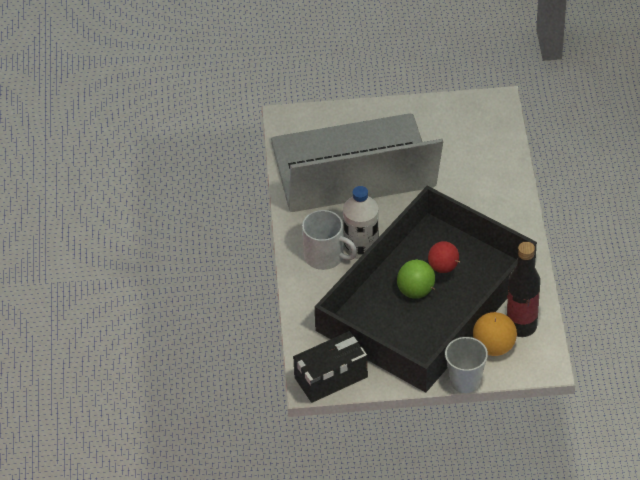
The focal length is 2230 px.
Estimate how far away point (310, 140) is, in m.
4.630
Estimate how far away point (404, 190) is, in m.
4.534
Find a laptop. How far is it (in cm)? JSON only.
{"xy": [357, 168], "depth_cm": 440.1}
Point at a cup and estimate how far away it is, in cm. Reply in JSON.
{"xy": [466, 363], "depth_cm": 423.0}
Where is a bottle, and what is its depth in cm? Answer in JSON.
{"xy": [360, 221], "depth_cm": 434.6}
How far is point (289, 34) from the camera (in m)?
5.940
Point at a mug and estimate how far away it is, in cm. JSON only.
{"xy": [325, 240], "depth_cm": 435.0}
